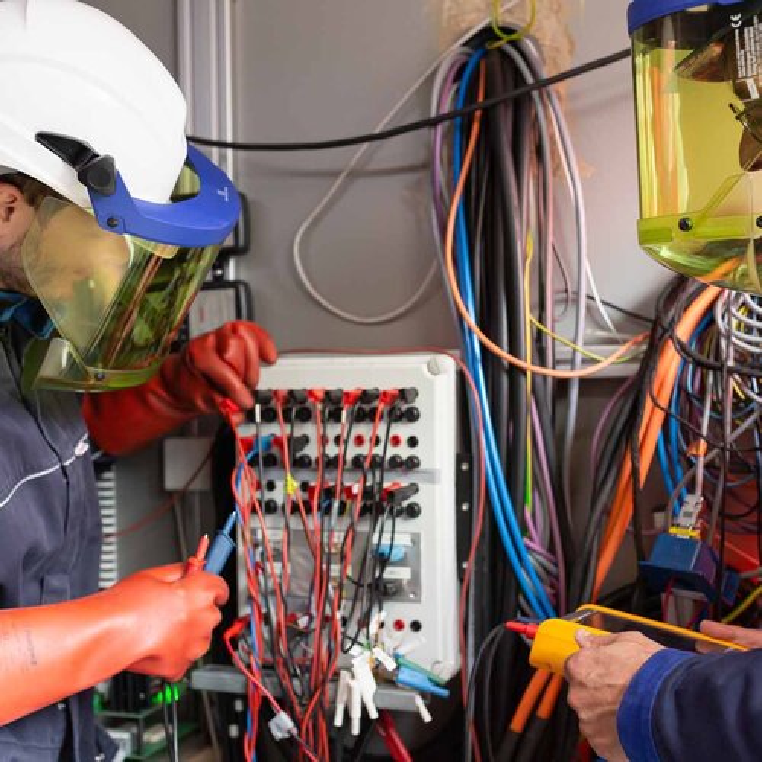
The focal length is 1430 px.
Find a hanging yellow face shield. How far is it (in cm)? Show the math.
Location: (105, 299)
Edge pixels: (83, 209), (125, 384)
Size in the image = sqrt((125 - 83)^2 + (384 - 209)^2) = 180 px
Physical size: about 20.5 cm
Depth = focal length * physical size / size in the image = 1430 * 20.5 / 180 = 162.9 cm
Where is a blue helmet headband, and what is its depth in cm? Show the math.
Location: (151, 215)
Edge pixels: (37, 140), (235, 224)
Size in the image = sqrt((235 - 37)^2 + (224 - 140)^2) = 215 px
Physical size: about 23.3 cm
Depth = focal length * physical size / size in the image = 1430 * 23.3 / 215 = 155.0 cm
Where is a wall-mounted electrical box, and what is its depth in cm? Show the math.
Location: (390, 473)
Edge pixels: (336, 357), (427, 668)
Size in the image = sqrt((427 - 336)^2 + (668 - 357)^2) = 324 px
Physical size: about 40.4 cm
Depth = focal length * physical size / size in the image = 1430 * 40.4 / 324 = 178.3 cm
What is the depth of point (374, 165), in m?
2.079
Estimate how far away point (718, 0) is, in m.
1.375
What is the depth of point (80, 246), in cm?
157.9
